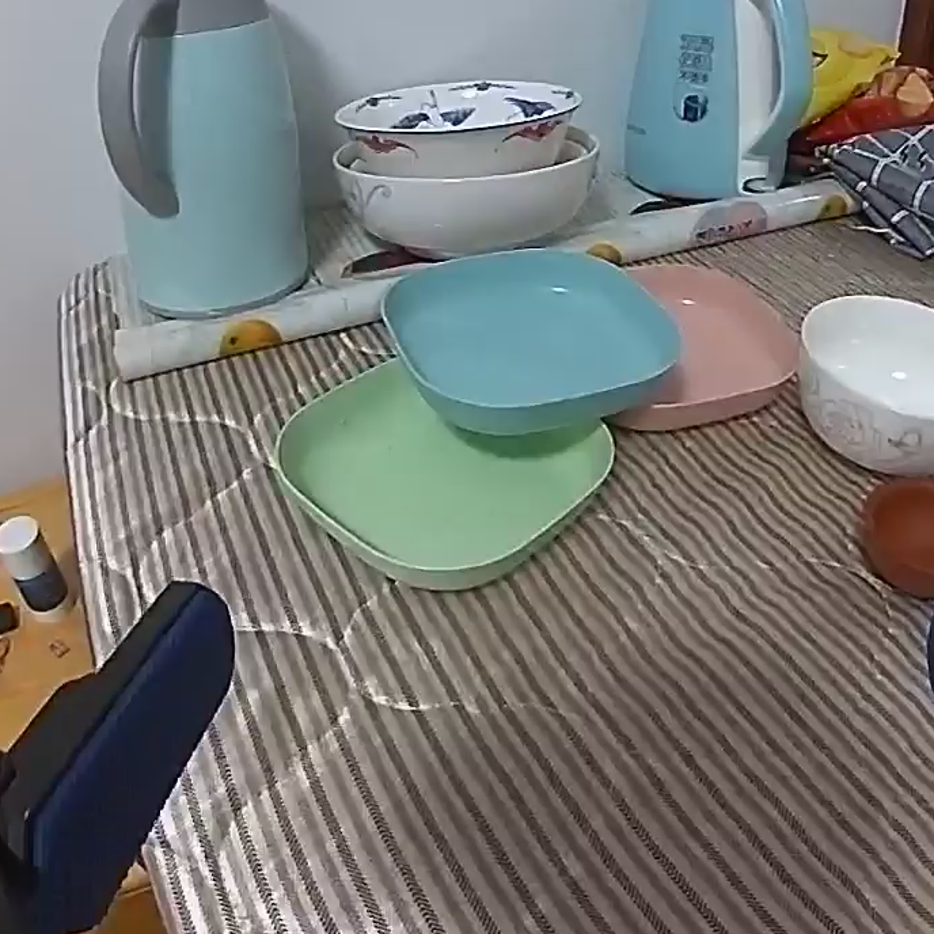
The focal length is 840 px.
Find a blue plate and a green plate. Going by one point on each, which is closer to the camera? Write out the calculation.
Blue plate: pixel (535, 348), depth ~ 44.7 cm
Green plate: pixel (433, 497), depth ~ 39.2 cm
Comparison: 39.2 < 44.7
Answer: green plate
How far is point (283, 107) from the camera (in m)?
0.501
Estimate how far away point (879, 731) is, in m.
0.296
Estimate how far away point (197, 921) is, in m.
0.210
